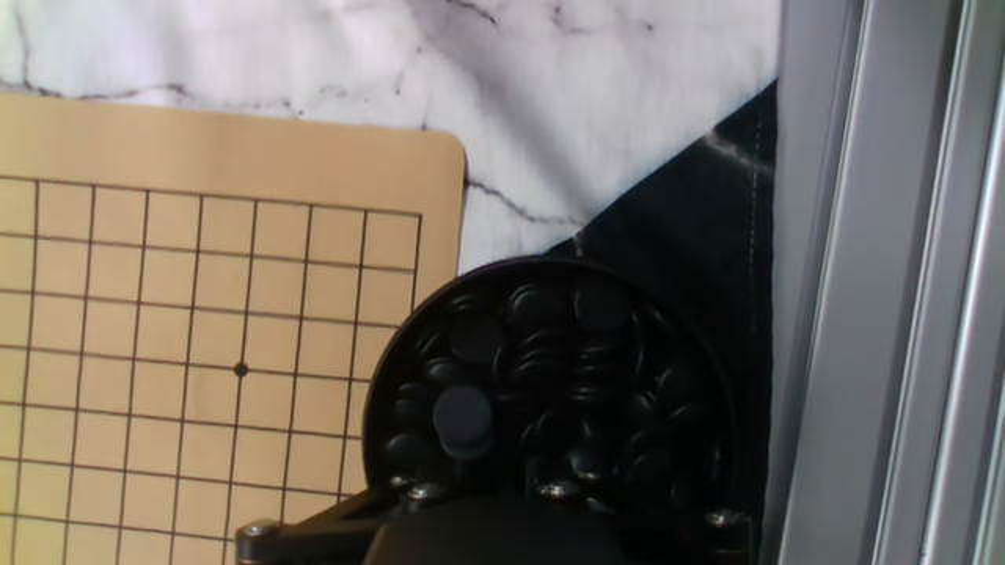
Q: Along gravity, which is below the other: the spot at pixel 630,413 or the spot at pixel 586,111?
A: the spot at pixel 586,111
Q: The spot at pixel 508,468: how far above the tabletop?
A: approx. 1.4 inches
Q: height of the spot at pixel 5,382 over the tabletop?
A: approx. 0.0 inches
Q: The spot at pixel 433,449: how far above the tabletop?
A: approx. 1.5 inches
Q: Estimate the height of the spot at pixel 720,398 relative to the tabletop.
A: approx. 1.7 inches
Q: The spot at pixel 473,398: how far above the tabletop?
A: approx. 1.5 inches
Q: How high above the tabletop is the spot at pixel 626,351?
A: approx. 1.5 inches
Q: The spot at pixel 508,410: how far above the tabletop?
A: approx. 1.5 inches
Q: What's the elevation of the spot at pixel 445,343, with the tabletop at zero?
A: approx. 1.5 inches
